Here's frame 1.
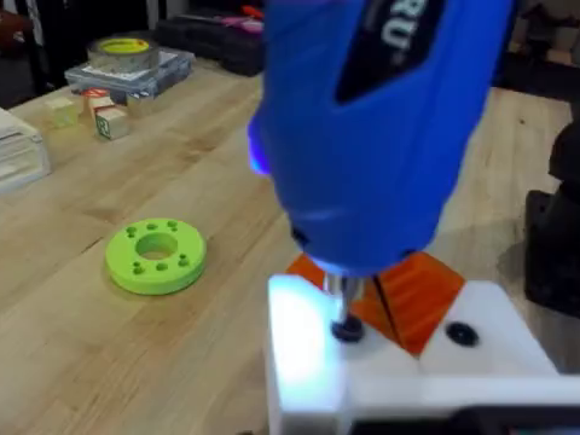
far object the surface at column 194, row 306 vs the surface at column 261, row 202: the surface at column 261, row 202
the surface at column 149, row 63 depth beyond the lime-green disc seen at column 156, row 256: 29.2 cm
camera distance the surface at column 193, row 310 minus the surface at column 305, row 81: 25.9 cm
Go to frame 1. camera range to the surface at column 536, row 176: 61.0 cm
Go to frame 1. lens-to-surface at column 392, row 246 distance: 12.1 cm
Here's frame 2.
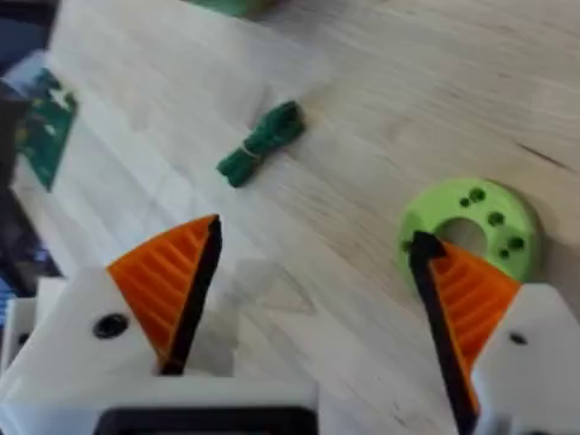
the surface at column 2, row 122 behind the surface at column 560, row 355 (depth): 87.6 cm
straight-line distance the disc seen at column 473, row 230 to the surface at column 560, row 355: 14.1 cm
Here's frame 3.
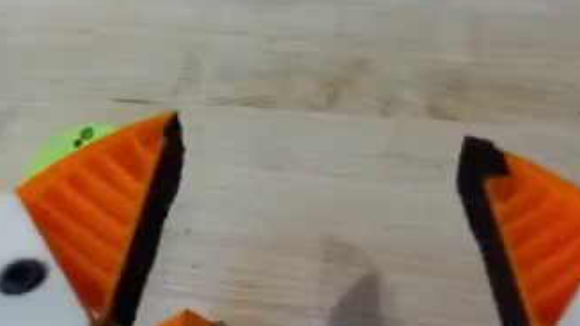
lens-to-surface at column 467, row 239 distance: 39.2 cm
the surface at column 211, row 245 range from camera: 42.3 cm
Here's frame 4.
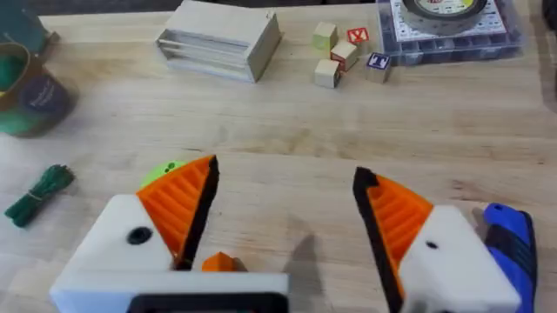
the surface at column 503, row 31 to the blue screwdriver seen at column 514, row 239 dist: 29.5 cm
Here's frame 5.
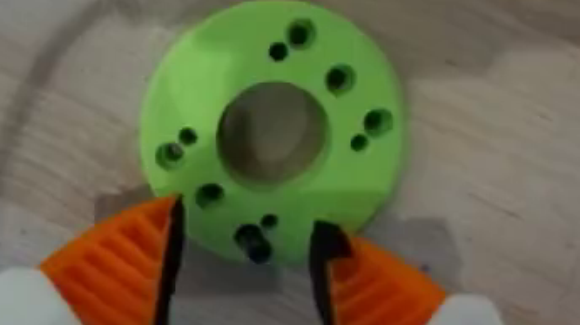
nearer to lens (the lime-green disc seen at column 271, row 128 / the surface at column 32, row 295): the surface at column 32, row 295
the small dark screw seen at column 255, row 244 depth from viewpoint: 21.5 cm
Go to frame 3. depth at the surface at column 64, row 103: 49.2 cm
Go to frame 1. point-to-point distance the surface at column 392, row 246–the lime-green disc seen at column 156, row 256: 31.9 cm
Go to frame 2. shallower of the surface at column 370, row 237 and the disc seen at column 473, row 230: the disc seen at column 473, row 230
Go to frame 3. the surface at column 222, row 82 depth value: 47.1 cm
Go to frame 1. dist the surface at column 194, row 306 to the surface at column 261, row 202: 16.6 cm
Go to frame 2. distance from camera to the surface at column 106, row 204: 61.6 cm
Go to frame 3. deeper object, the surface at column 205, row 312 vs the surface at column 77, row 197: the surface at column 205, row 312
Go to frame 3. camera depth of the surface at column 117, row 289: 16.9 cm
